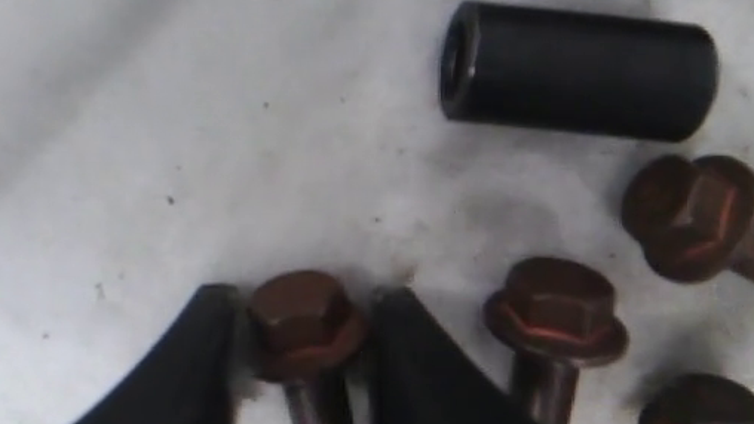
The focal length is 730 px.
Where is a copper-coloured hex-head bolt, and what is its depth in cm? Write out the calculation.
Position in the image: (690, 212)
Edges: (693, 162), (693, 282)
Apparent span = 282 - 162 = 120 px
Physical span ≈ 1.7 cm
Distance = focal length * physical span / apparent span = 730 * 1.7 / 120 = 10.3 cm
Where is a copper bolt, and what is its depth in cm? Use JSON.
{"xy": [307, 323], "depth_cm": 10.9}
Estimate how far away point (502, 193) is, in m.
0.119
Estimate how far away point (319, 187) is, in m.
0.118
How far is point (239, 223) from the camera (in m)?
0.120
